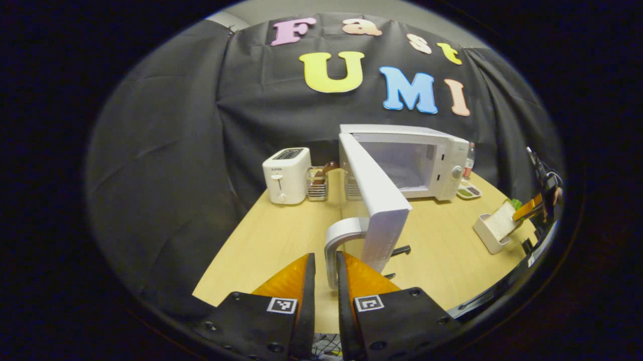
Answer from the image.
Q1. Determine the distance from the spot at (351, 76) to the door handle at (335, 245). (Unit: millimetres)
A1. Roughly 862 millimetres in a straight line.

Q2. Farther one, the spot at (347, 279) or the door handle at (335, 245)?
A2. The door handle at (335, 245), it's more distant.

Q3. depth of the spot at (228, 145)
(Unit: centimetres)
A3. I'd estimate 77.9 centimetres.

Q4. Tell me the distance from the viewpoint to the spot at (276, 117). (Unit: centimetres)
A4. Around 72.8 centimetres.

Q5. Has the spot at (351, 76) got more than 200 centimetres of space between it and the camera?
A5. no

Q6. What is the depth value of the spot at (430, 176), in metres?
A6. It's roughly 0.488 metres from the lens.

